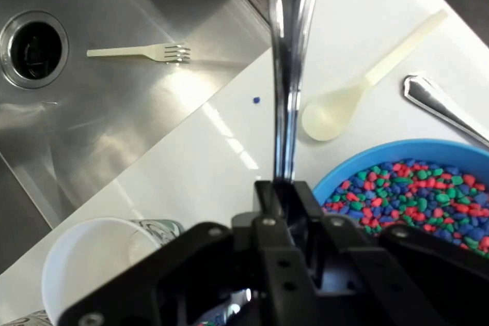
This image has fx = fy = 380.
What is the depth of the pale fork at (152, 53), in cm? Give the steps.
Actual size ≈ 15.2 cm
Endpoints: (87, 53), (190, 53)
Apparent size = 190 − 87 = 103 px
Distance from the camera = focal length × actual size ÷ apparent size = 380 × 15.2 ÷ 103 = 56.1 cm
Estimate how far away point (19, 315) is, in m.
0.38
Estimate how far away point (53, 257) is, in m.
0.25
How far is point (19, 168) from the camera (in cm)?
56.6
